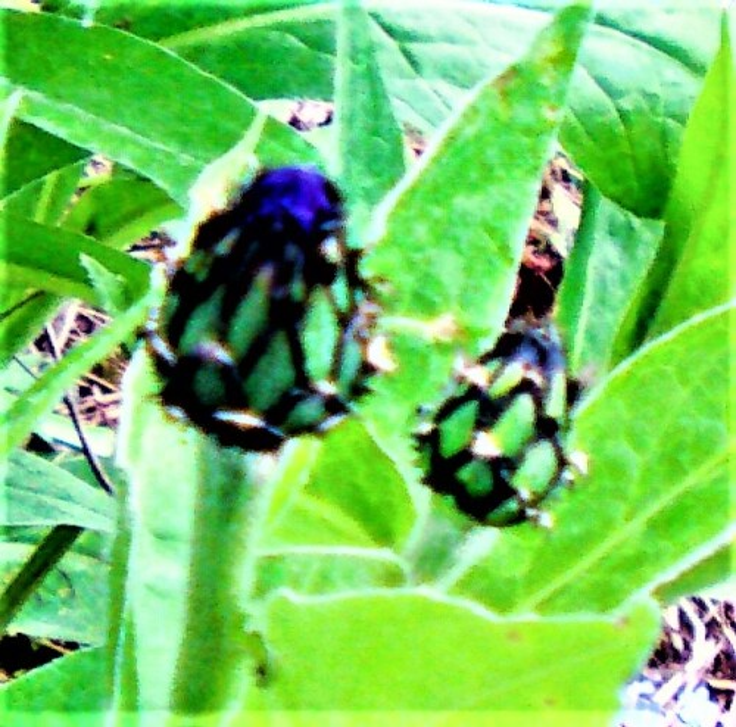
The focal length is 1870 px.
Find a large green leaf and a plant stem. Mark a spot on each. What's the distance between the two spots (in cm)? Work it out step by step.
Large green leaf: at (446, 655), depth: about 13.1 cm
Plant stem: at (218, 590), depth: about 13.6 cm
Difference in the image plane: about 1.7 cm
Depth difference = 13.6 - 13.1 = 0.5 cm
Total distance = sqrt(difference in the image plane^2 + depth difference^2) = sqrt(1.7^2 + 0.5^2) = 1.8 cm
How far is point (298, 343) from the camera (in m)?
0.119
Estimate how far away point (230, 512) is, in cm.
13.3
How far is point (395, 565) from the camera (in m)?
0.159
